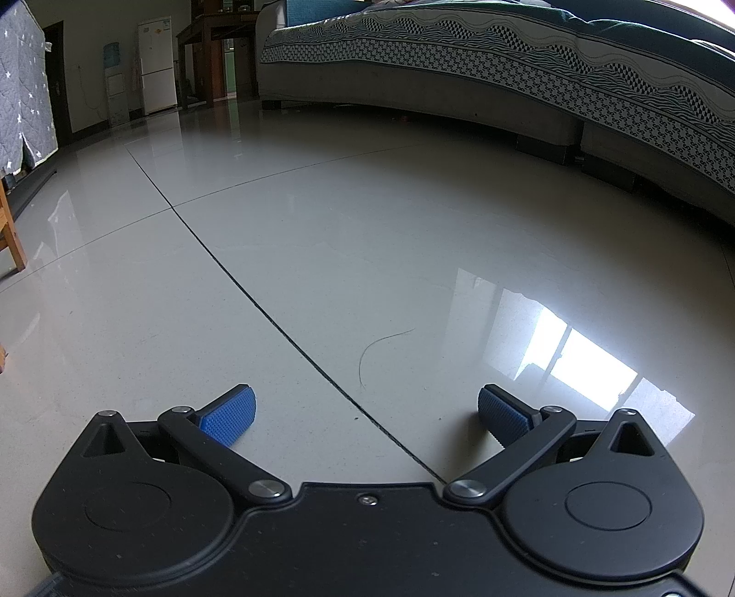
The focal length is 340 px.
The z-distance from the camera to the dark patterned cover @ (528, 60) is 50 centimeters.
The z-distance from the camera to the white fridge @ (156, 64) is 260 centimeters.
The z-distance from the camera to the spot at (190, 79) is 274 centimeters.
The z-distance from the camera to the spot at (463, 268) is 26 centimeters.
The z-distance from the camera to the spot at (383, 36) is 69 centimeters.
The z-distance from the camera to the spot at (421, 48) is 64 centimeters.
